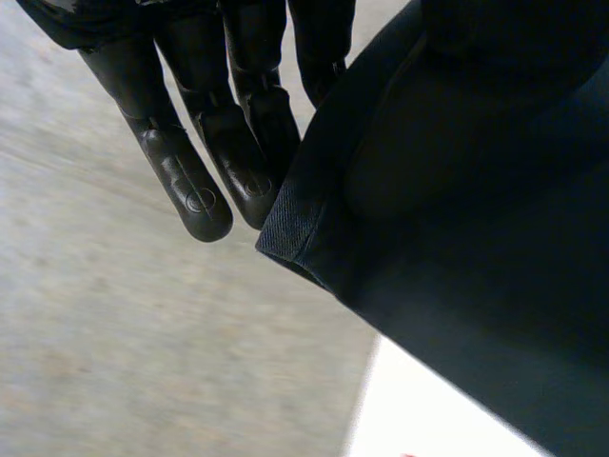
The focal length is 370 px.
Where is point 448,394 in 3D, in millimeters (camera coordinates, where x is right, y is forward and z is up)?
(129, 336, -147)

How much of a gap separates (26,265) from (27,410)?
18.7cm

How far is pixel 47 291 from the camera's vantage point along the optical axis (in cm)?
50.1

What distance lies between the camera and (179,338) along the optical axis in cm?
51.7

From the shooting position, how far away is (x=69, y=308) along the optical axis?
502 mm

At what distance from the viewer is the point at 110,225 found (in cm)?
53.0

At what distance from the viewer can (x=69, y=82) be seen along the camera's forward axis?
557 millimetres

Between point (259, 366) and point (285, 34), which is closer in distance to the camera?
point (259, 366)

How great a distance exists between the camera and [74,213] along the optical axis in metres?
0.524

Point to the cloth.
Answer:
(457,190)

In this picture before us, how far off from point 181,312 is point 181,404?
122 millimetres

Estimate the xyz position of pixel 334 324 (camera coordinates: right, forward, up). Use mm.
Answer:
(43, 556, -137)

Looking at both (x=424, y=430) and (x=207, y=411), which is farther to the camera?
(x=207, y=411)

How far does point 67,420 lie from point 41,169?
34.3 centimetres

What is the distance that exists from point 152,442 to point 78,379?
128mm

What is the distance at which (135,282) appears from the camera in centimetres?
52.1

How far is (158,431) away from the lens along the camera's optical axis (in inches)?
19.40
